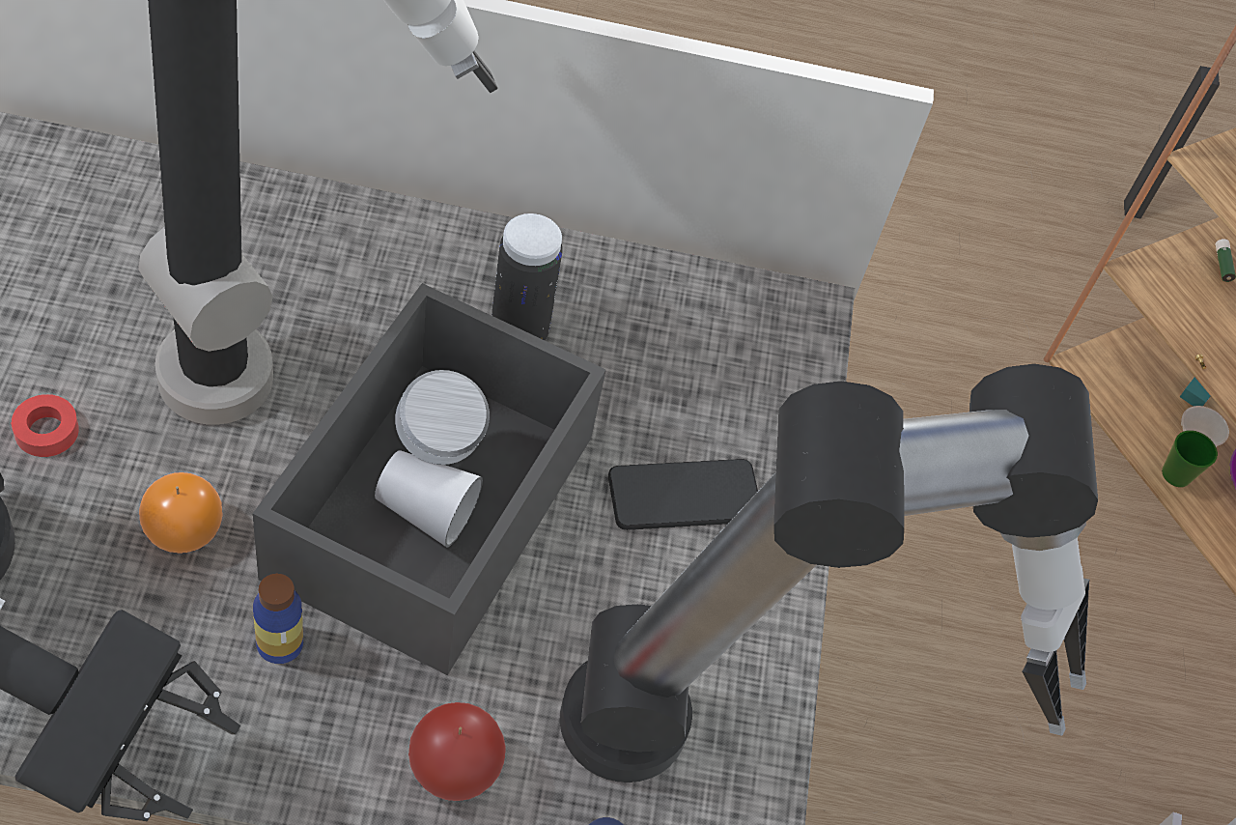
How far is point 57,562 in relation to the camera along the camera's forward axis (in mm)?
1558

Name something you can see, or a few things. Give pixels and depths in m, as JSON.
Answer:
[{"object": "cup", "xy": [429, 495], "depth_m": 1.571}, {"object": "jar", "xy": [528, 273], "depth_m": 1.654}]

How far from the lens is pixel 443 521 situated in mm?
1567

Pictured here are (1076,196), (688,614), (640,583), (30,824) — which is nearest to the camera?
(688,614)

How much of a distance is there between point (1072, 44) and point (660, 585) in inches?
80.49

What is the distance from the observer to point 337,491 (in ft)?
5.368

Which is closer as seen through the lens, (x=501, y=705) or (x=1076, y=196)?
(x=501, y=705)

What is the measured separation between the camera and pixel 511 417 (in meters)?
1.711

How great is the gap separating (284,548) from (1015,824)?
4.188 feet

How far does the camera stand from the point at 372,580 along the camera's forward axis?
146.9 cm

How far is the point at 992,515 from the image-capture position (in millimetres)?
1256

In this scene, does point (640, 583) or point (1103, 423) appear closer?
point (640, 583)

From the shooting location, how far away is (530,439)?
169.9 centimetres

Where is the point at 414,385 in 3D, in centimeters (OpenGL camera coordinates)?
(-18.9, 2.5, -158.0)

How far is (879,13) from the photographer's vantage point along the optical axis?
325.2cm

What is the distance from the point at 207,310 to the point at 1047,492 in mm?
753

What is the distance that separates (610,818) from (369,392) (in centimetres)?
45.7

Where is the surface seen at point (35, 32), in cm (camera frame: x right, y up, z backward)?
(-61.3, 40.0, -178.3)
